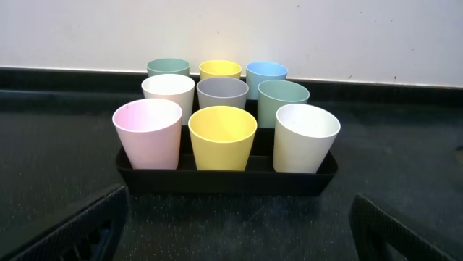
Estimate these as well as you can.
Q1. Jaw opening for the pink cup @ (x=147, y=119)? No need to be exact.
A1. 6cm

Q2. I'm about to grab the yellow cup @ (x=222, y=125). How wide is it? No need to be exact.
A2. 7cm

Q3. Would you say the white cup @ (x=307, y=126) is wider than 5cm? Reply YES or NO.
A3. YES

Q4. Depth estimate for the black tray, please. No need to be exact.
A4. 26cm

